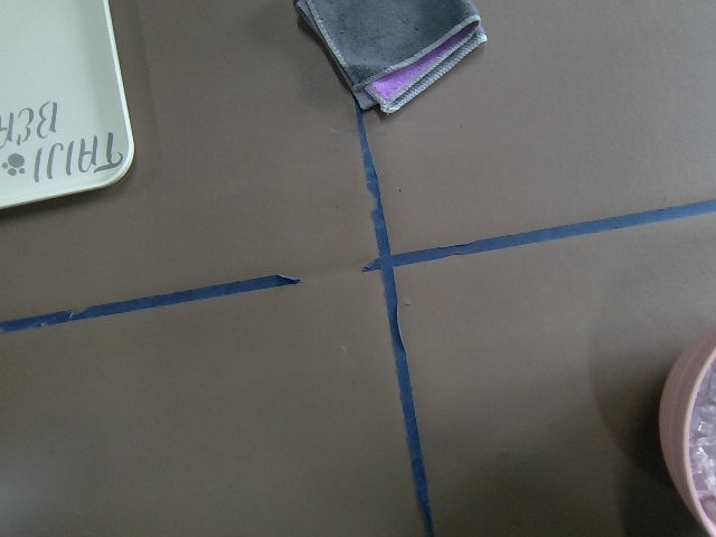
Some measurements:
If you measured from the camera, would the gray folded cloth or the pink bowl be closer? the pink bowl
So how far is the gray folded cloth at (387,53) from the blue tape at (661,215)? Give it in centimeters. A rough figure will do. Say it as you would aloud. twenty-six centimetres
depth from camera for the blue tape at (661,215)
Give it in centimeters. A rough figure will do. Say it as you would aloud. forty-two centimetres
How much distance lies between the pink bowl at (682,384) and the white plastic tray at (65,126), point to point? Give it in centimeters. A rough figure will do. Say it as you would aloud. fifty-two centimetres
